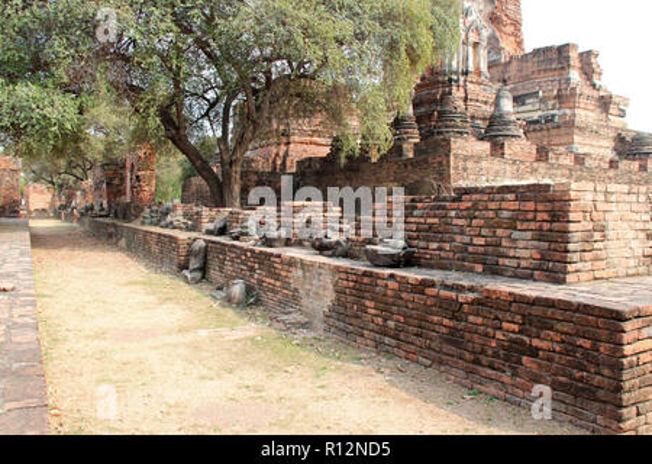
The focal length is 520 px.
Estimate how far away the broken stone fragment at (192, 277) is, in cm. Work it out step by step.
Endpoints: (181, 276), (203, 276)
True size ≈ 30.3 cm
Size in pixels = 203 − 181 = 22 px
Distance from the camera = focal length × true size / size in pixels = 520 × 30.3 / 22 = 716.2 cm
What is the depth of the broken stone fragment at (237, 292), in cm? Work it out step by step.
Endpoints: (236, 279), (236, 305)
True size ≈ 27.8 cm
Size in pixels = 305 − 279 = 26 px
Distance from the camera = focal length × true size / size in pixels = 520 × 27.8 / 26 = 556.0 cm
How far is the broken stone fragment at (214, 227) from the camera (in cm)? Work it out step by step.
Endpoints: (204, 228), (226, 228)
True size ≈ 33.1 cm
Size in pixels = 226 − 204 = 22 px
Distance from the camera = focal length × true size / size in pixels = 520 × 33.1 / 22 = 782.4 cm
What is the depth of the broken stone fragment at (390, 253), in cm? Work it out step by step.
Endpoints: (364, 250), (416, 250)
True size ≈ 39.1 cm
Size in pixels = 416 − 364 = 52 px
Distance from the camera = focal length × true size / size in pixels = 520 × 39.1 / 52 = 391.0 cm
